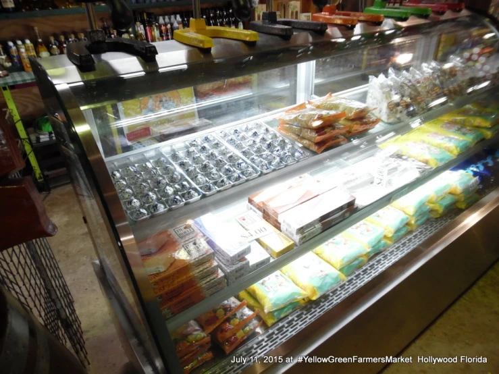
What's the camera's distance to the yellow plastic object at (209, 32)?
1) 1025 millimeters 2) 4947 millimeters 3) 2252 millimeters
1
What's the camera's distance to the cardboard box at (315, 211)?
1) 3302 millimeters 2) 644 millimeters 3) 1915 millimeters 4) 1110 millimeters
4
What's the camera's distance to the bagged candy at (420, 151)?
1) 341 millimeters 2) 1465 millimeters 3) 707 millimeters
2
What's the camera's distance to the clear plastic tray at (210, 163)?
1) 614 millimeters 2) 1052 millimeters
2
What's the camera's distance to the yellow packaged snack at (312, 275)?
1) 663 millimeters 2) 1245 millimeters 3) 353 millimeters
2
